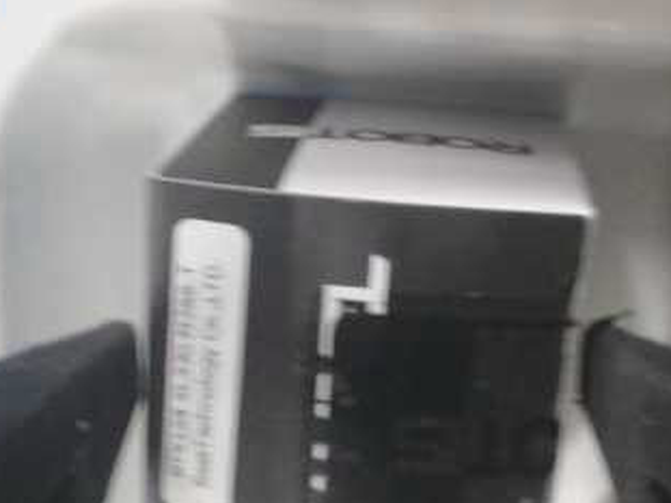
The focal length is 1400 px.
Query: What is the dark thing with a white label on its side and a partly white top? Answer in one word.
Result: Box
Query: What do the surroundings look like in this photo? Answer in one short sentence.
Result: The surroundings are blurry, pale grey and whitish surfaces.
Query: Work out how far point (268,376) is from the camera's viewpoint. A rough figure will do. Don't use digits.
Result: fifteen centimetres
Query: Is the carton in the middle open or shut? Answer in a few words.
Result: It looks shut
